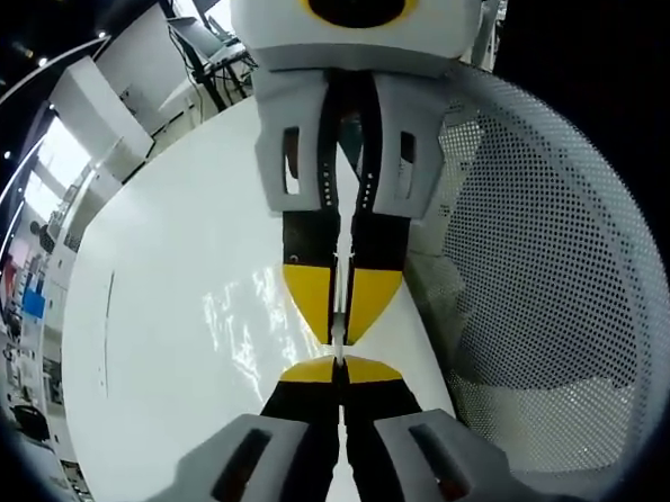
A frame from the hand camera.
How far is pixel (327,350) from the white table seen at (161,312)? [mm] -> roughly 278 millimetres
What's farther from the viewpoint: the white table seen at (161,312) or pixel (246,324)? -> the white table seen at (161,312)
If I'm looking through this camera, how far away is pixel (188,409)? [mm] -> roughly 215 millimetres
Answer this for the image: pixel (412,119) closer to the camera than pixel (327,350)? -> yes
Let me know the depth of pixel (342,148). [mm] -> roughly 337 millimetres
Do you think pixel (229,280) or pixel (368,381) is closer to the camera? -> pixel (368,381)
